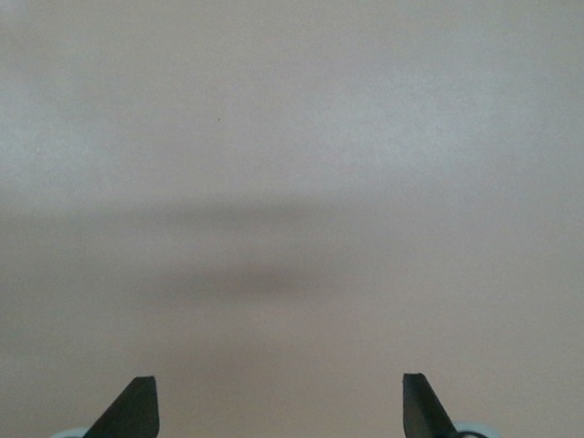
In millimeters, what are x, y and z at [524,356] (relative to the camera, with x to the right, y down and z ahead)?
(313, 186, 544)

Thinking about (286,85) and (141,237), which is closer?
(286,85)

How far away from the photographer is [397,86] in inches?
20.33

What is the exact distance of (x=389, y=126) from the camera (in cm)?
52.4

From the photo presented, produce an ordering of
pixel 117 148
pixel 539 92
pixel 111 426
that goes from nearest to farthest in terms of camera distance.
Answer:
pixel 111 426
pixel 539 92
pixel 117 148

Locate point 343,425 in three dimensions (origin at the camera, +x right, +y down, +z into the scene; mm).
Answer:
(74, 296, 587)

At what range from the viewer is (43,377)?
626mm

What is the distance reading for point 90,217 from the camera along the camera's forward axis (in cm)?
58.5

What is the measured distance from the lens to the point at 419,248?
0.54m

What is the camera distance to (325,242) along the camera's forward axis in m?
0.55

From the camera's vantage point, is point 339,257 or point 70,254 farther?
point 70,254

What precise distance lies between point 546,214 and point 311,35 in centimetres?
37.3

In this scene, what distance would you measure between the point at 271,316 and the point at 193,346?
12.2 centimetres

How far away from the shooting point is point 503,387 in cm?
55.3

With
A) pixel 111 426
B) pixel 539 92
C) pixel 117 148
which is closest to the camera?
pixel 111 426

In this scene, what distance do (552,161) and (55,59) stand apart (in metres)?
0.65

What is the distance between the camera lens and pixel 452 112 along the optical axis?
0.51 meters

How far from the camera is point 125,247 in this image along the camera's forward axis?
1.922ft

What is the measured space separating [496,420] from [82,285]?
0.61 meters

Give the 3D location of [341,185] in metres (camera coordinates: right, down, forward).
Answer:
(0.065, -0.044, 0.541)

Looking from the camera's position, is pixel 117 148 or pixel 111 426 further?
pixel 117 148

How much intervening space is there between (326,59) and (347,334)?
362 mm

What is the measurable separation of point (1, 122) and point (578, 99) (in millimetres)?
746
